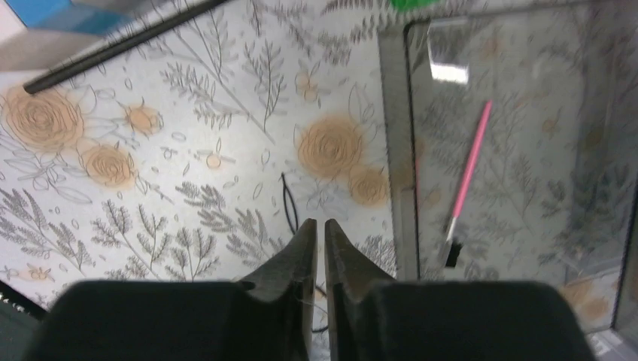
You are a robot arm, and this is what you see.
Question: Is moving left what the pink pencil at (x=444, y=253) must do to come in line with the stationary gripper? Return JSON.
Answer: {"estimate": true}

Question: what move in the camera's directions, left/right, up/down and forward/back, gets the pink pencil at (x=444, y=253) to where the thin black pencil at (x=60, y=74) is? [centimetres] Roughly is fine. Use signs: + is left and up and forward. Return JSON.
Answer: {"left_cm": 25, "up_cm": 12, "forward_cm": -9}

